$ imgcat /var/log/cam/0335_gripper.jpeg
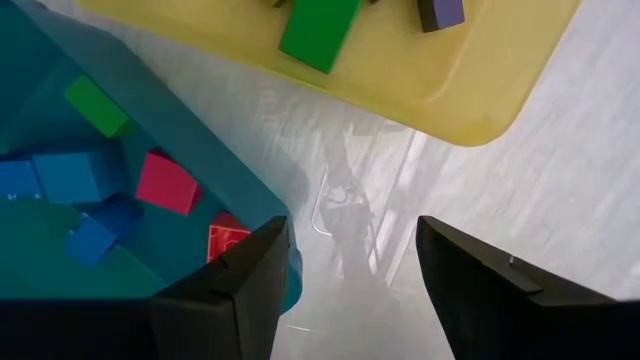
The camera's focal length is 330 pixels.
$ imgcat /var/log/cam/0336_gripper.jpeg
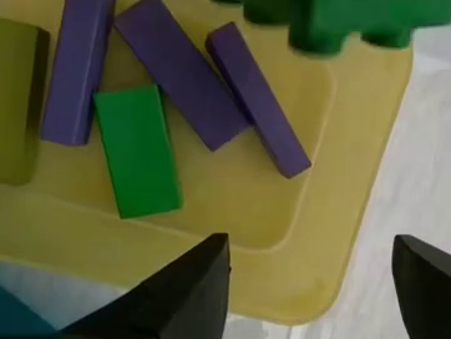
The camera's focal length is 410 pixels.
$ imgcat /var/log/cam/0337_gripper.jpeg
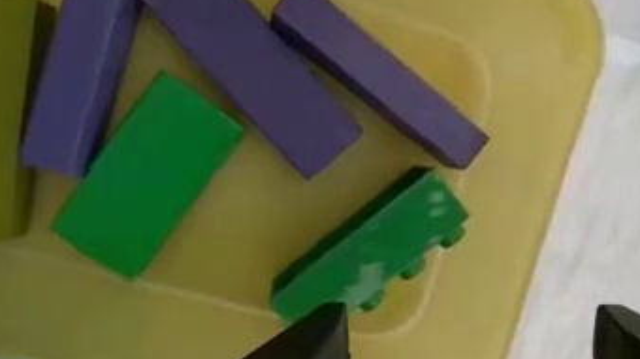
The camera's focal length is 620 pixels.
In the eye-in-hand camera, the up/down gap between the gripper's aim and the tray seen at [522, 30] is five centimetres up.
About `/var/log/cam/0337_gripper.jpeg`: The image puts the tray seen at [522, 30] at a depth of twenty-two centimetres.
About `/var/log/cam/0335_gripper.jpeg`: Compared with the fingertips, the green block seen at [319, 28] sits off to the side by one centimetre left.
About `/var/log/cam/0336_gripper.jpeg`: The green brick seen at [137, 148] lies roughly eleven centimetres from the fingertips.
